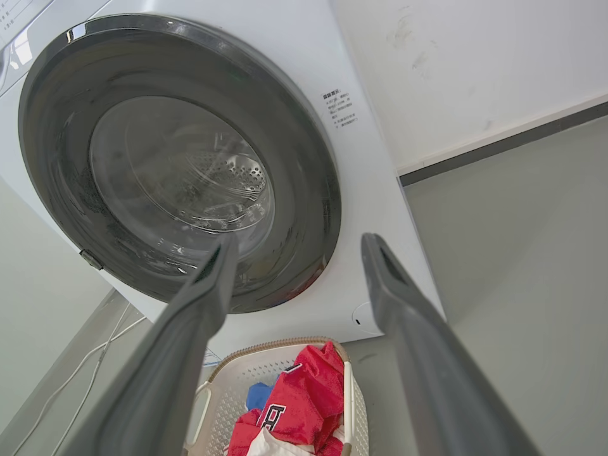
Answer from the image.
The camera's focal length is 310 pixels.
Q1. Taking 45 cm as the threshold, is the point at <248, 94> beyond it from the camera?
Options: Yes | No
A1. No

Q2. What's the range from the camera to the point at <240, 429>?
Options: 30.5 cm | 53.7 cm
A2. 53.7 cm

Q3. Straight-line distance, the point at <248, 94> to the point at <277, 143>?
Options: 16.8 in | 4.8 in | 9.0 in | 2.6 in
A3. 2.6 in

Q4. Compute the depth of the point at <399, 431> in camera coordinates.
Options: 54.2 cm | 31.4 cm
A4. 54.2 cm

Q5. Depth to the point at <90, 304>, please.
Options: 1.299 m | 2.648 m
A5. 1.299 m

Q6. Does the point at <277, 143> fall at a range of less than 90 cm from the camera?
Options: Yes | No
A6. Yes

